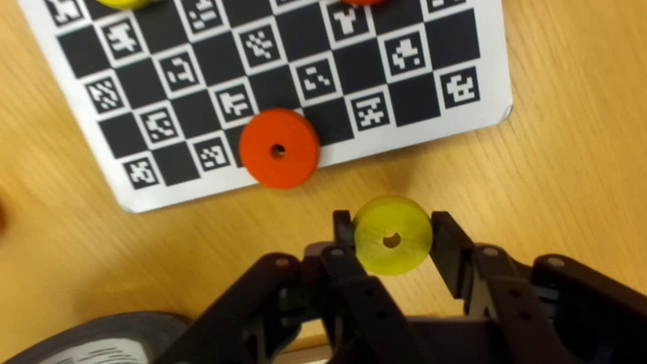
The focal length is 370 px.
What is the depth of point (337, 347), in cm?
10.5
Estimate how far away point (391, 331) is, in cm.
8.1
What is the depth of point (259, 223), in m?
0.206
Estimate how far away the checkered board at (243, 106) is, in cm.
17.3
